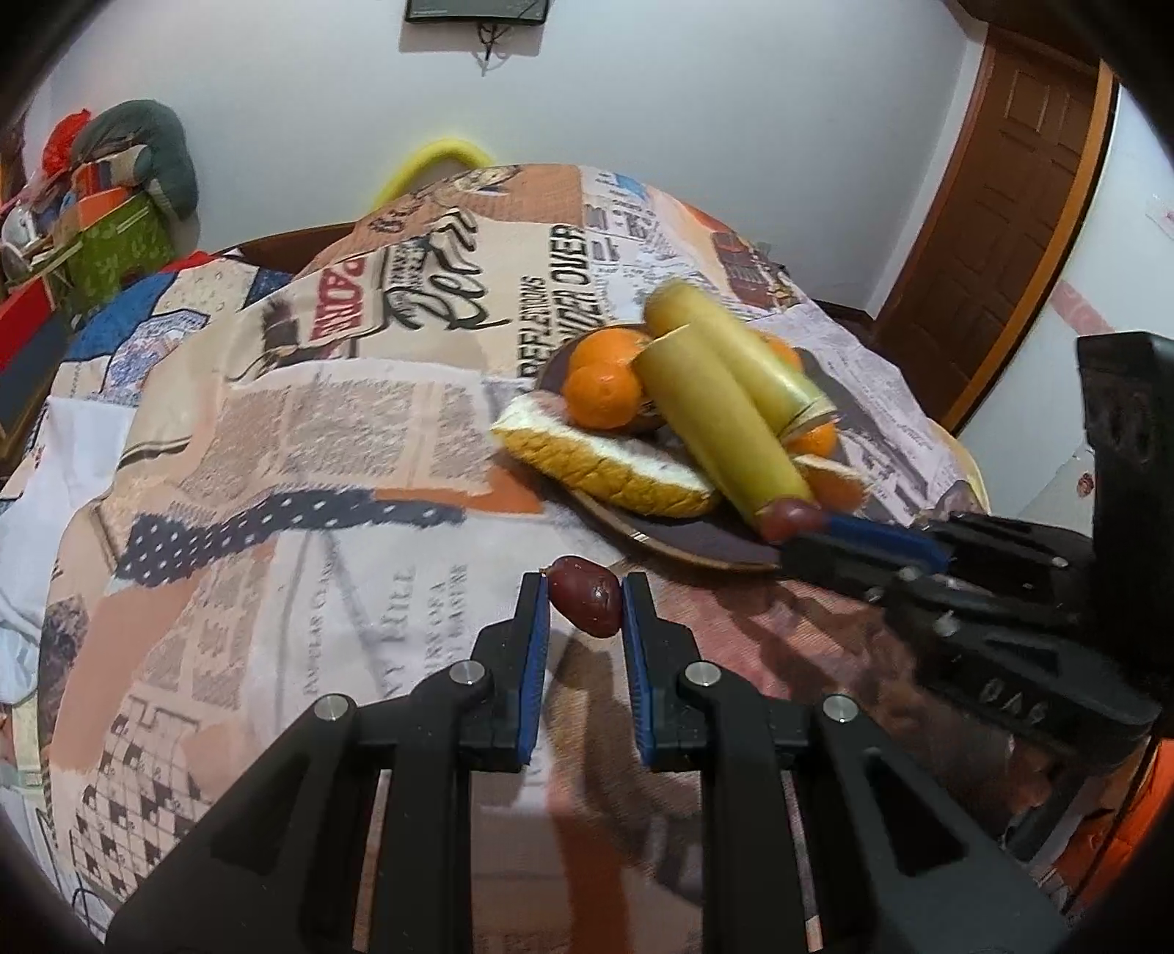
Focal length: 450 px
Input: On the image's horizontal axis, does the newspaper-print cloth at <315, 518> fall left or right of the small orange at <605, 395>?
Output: left
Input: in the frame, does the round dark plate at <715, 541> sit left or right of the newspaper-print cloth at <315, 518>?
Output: right
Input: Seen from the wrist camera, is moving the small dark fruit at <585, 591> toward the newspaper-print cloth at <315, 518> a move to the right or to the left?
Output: left
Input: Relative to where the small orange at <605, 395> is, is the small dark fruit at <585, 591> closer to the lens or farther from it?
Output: closer
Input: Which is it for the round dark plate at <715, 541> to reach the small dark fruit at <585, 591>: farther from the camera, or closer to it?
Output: closer
